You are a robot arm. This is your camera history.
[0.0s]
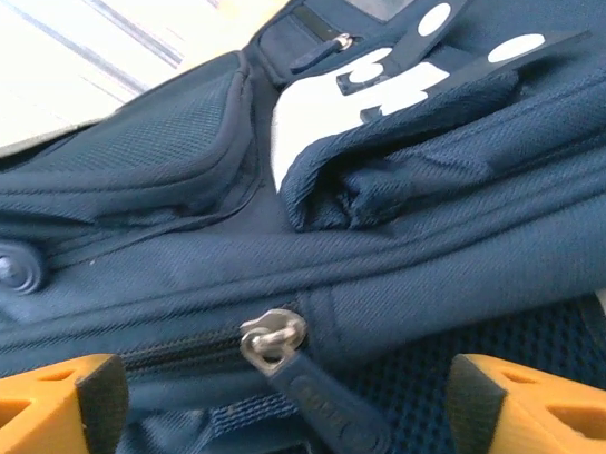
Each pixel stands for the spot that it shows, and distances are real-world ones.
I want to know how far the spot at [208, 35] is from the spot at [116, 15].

5.9 inches

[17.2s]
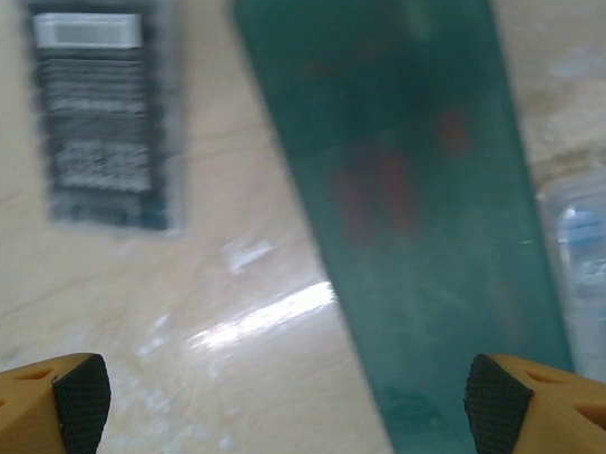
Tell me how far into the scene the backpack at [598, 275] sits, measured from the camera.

6.3 inches

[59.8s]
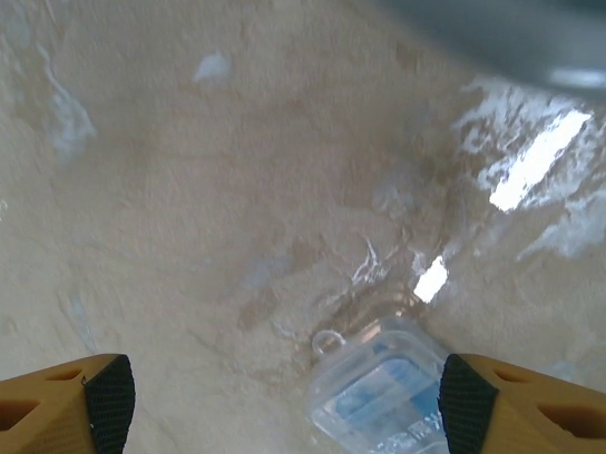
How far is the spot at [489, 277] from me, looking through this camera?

4.9 inches

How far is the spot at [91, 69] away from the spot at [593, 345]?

6.4 inches

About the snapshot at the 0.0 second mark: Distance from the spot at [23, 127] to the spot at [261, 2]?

16.4 inches

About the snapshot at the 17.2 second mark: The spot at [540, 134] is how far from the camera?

5.8 inches

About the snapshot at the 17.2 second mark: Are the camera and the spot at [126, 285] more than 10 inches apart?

no

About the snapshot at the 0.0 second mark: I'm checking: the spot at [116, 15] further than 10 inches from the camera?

yes

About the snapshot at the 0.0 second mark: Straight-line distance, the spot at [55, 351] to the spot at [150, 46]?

26.5 inches

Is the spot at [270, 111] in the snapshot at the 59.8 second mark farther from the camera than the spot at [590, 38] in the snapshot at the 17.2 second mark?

no

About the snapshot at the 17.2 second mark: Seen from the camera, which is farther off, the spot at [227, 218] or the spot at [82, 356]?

the spot at [227, 218]

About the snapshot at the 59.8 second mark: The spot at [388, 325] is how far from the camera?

5.4 inches

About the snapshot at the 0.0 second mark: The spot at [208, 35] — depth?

24.1 inches

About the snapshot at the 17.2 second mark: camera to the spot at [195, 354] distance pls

7.8 inches

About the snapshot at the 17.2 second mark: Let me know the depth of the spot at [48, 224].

7.1 inches

